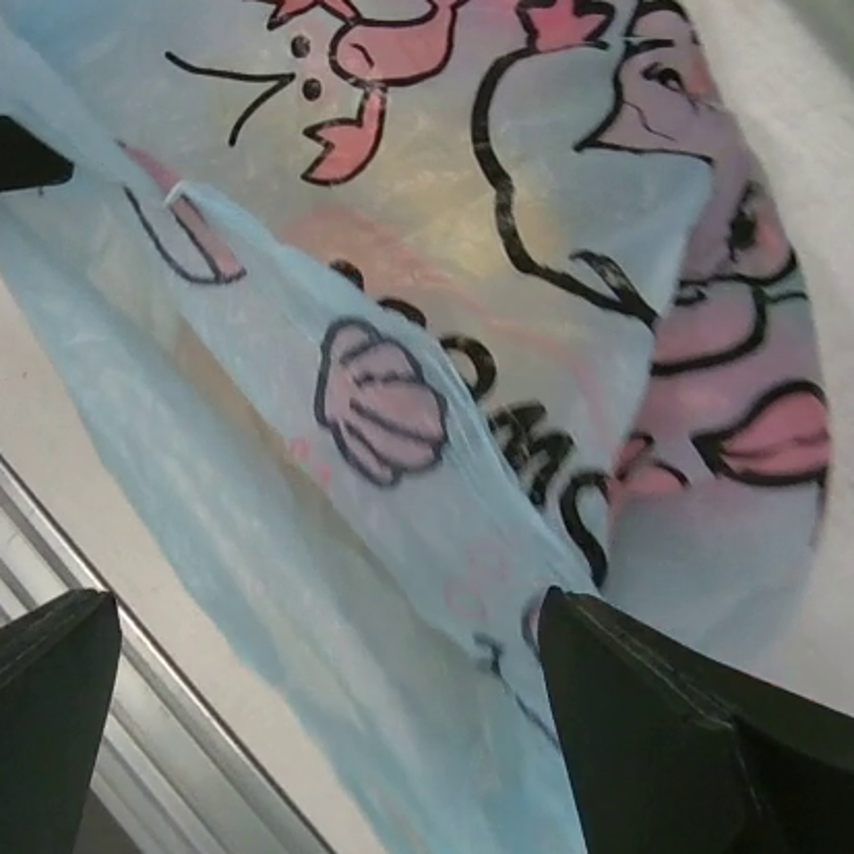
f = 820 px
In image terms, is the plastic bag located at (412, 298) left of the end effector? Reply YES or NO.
NO
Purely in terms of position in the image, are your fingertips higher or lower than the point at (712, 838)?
higher
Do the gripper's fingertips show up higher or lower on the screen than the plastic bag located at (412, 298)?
lower
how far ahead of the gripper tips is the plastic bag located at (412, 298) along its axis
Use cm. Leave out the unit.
11.1
